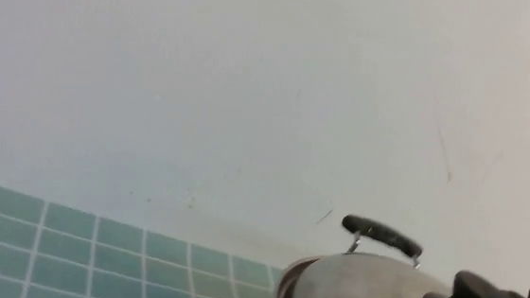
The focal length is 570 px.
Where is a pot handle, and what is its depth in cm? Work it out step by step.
Pixel: (361, 226)
Edges: (344, 217), (419, 254)
Size in the image = √((419 - 344)² + (254 - 217)²) = 84 px
Actual size ≈ 7.9 cm
Depth = focal length × actual size / size in the image = 570 × 7.9 / 84 = 53.6 cm
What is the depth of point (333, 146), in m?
0.602
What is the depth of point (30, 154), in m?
0.546
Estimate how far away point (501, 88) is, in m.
0.597
